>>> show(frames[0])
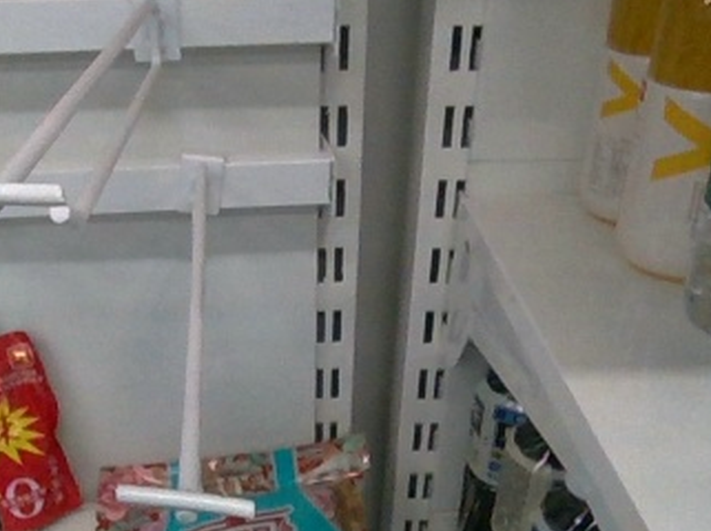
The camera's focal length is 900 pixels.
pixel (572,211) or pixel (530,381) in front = pixel (530,381)
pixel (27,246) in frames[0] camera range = 0.552 meters
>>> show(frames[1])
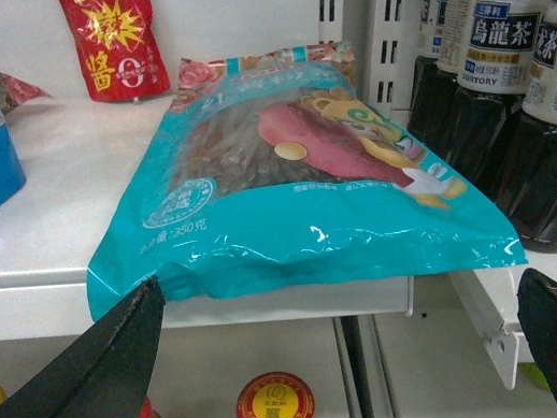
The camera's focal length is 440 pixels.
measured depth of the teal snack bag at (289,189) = 0.225 meters
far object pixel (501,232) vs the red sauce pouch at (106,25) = the red sauce pouch at (106,25)
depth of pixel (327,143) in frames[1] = 0.262 meters
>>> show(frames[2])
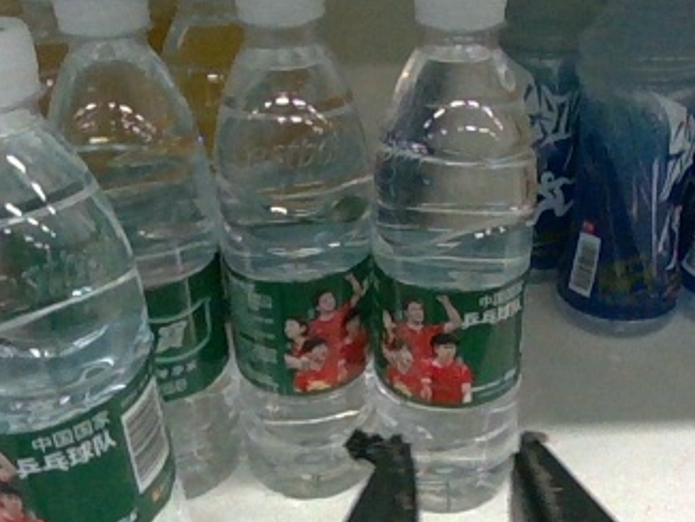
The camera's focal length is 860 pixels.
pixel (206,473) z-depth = 0.385 meters
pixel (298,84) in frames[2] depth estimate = 0.304 meters
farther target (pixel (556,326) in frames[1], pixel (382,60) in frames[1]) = pixel (382,60) in frames[1]
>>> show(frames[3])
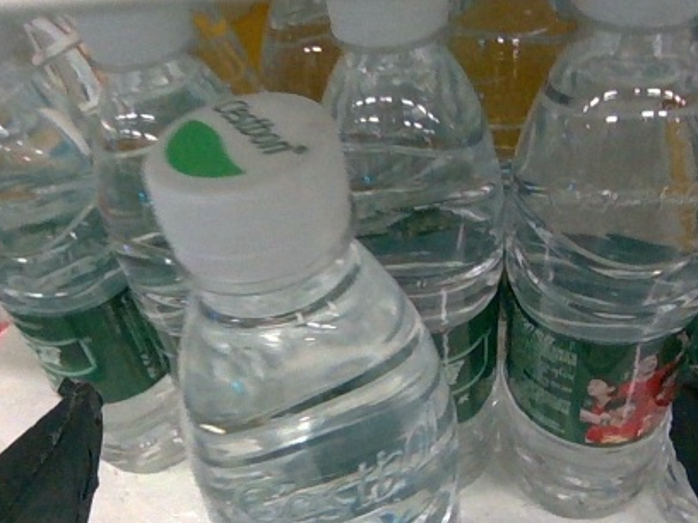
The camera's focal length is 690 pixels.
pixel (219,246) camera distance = 0.110 meters
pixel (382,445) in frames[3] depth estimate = 0.138 meters
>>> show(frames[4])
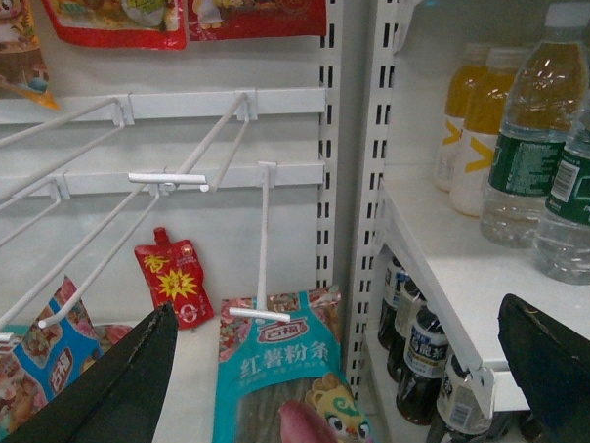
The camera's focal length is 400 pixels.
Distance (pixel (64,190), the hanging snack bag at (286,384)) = 0.384 meters
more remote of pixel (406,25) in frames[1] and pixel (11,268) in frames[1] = pixel (406,25) in frames[1]
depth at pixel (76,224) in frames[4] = 0.572 meters
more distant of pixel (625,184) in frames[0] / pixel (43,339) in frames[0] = pixel (43,339) in frames[0]
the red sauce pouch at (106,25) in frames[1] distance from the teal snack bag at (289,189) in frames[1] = 0.358 meters
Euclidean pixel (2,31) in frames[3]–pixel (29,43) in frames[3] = 0.013 meters
